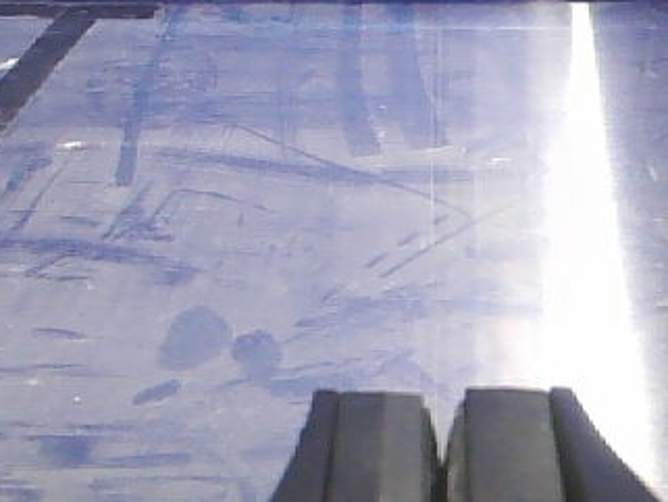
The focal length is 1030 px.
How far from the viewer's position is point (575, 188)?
0.995 feet

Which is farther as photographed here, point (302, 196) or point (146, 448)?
point (302, 196)

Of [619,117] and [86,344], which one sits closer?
[86,344]

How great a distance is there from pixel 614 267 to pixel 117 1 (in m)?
0.269

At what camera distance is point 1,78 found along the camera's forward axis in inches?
15.17

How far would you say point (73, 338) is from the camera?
0.254 m

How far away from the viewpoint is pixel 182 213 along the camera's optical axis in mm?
302

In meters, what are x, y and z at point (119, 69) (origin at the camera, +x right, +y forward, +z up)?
(-0.078, 0.388, 0.067)

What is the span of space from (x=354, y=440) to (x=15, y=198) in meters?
0.234

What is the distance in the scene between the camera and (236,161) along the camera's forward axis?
1.067 feet

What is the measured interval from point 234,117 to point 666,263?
0.509ft

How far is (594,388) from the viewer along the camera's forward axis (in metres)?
0.229

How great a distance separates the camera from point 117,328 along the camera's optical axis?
257 millimetres

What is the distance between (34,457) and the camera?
0.220m

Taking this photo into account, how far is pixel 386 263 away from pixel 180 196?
2.78 inches

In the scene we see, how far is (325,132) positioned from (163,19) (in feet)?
0.405

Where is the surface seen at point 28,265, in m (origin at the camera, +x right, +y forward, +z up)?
(-0.080, 0.282, -0.003)

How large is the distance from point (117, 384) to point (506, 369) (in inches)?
3.45

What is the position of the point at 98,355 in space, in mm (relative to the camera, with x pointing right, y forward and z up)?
(-54, 248, -24)

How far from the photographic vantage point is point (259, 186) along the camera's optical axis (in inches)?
12.31

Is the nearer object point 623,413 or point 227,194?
point 623,413
